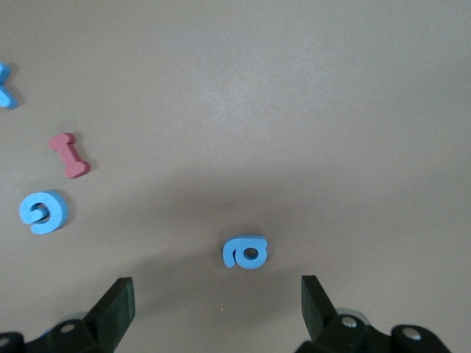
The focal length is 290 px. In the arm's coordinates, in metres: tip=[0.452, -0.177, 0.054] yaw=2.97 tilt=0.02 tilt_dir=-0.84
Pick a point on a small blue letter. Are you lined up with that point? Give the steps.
Small blue letter: pixel (234, 249)
Going straight down, the gripper lands at: (224, 245)
Gap right in the picture ≈ 0.008 m
Gap up in the picture ≈ -0.004 m
Picture right, in the arm's axes = (cos(yaw), sin(yaw)) = (cos(2.97), sin(2.97)) = (-0.985, 0.171)
Picture up, in the arm's axes = (-sin(yaw), cos(yaw)) = (-0.171, -0.985)
Move = gap right × picture right + gap up × picture up = 0.008 × (-0.985, 0.171) + (-0.004) × (-0.171, -0.985) = (-0.007, 0.005) m
Target = tip + move = (0.452, -0.177) + (-0.007, 0.005) = (0.445, -0.172) m
Distance to move = √((-0.007)² + 0.005²) = 0.009 m
Lined up (within 0.02 m)? 0.009 < 0.02, so yes
